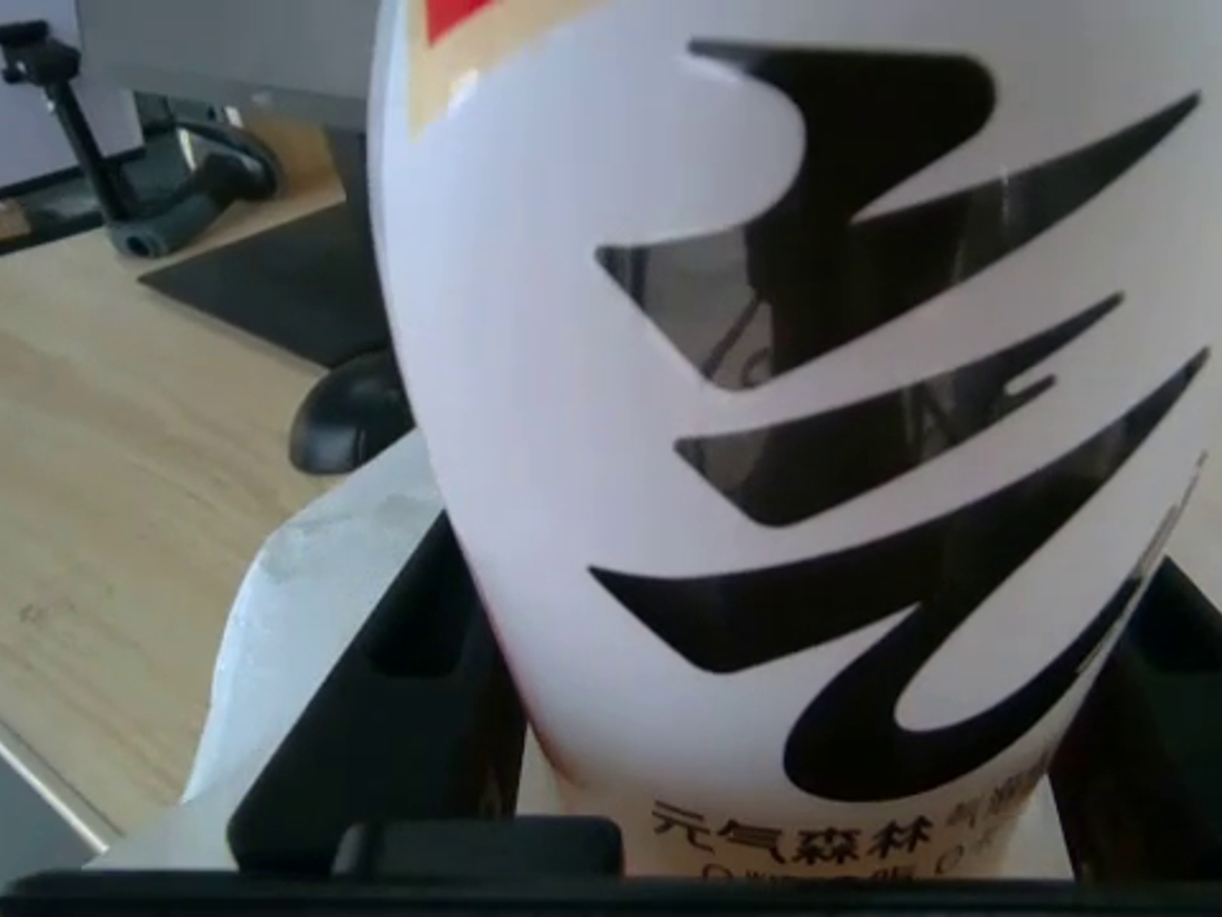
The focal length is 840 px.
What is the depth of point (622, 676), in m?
0.071
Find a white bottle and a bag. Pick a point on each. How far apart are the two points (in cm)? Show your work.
White bottle: at (841, 380), depth ≈ 5.4 cm
Bag: at (306, 587), depth ≈ 18.2 cm
Gap across the image ≈ 10.2 cm
Depth gap = 18.2 - 5.4 = 12.8 cm
Distance = √(gap across the image² + depth gap²) = √(10.2² + 12.8²) = 16.4 cm
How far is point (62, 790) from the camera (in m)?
0.247
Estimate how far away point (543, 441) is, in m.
0.060
